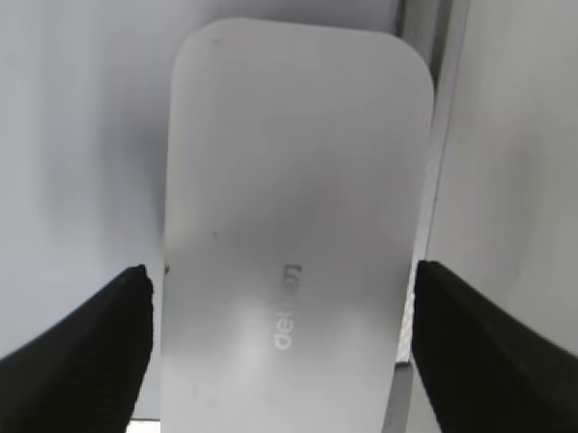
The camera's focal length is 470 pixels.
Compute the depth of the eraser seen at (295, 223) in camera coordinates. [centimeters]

Roughly 12.3 cm.

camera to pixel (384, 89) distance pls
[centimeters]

Roughly 11.8 cm.

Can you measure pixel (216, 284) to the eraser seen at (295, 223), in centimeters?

Approximately 2.6 cm.

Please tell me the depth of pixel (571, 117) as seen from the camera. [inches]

About 6.3 in.

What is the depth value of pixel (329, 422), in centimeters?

Its depth is about 14.1 cm.

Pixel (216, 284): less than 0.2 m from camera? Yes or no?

yes

